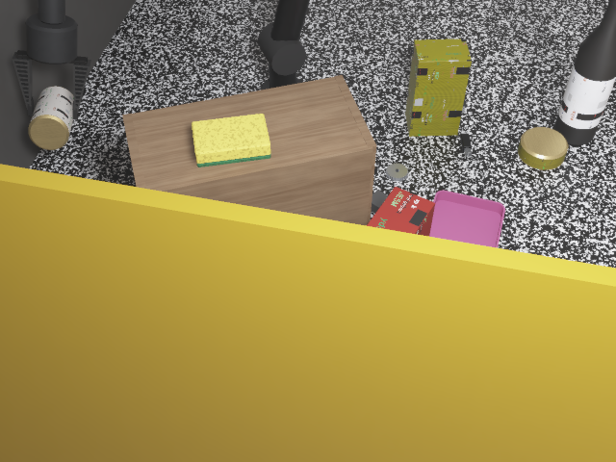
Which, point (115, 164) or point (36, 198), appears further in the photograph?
point (115, 164)

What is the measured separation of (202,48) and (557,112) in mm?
737

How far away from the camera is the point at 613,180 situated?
1413mm

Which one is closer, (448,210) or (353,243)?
(353,243)

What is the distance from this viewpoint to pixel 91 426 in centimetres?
113.7

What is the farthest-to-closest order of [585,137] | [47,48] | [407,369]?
1. [585,137]
2. [47,48]
3. [407,369]

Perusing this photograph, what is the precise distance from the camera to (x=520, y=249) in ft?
4.300

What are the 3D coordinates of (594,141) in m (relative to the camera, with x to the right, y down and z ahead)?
(0.537, -0.167, 1.478)

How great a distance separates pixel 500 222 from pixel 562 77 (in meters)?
0.436

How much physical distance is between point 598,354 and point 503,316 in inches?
3.90

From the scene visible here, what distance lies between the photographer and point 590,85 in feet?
4.488

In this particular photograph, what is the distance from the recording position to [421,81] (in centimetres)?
138.8

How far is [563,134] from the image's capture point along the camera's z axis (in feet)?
4.822

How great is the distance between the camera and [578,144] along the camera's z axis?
4.830 ft

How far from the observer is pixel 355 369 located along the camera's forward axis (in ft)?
2.796

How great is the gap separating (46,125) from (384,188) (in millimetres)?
586

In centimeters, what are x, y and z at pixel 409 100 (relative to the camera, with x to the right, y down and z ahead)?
(18.9, -24.3, 146.9)
